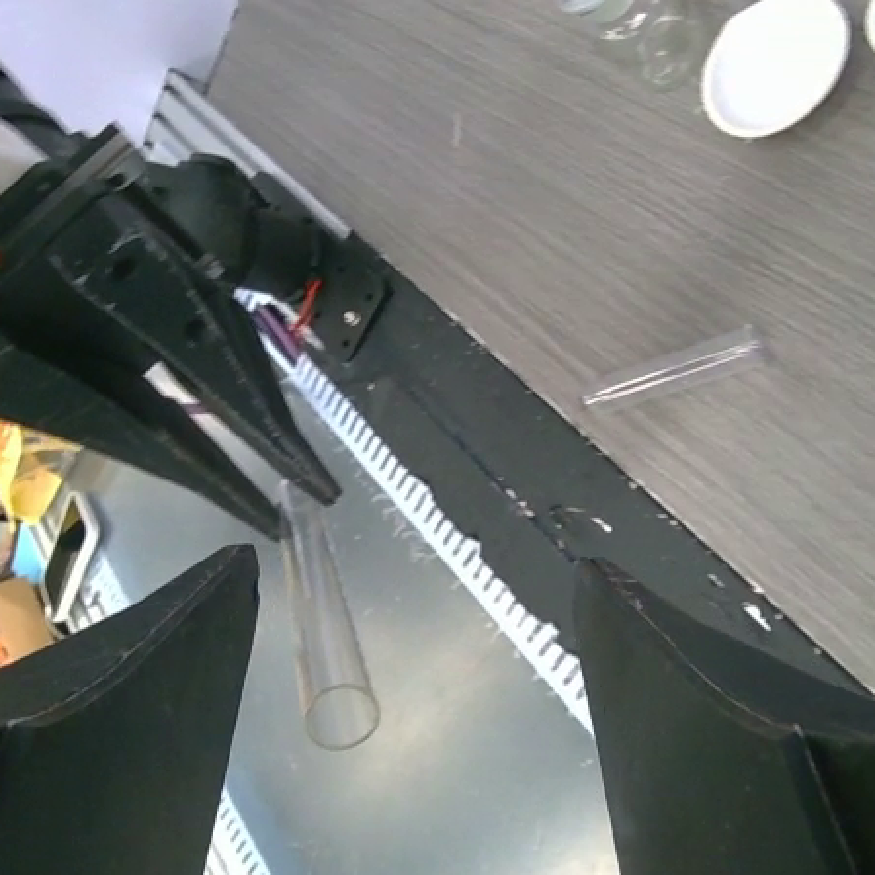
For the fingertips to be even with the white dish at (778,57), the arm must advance 294 millimetres.
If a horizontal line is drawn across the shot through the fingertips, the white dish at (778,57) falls above it.
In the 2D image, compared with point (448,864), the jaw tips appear higher.
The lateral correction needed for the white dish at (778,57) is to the right.
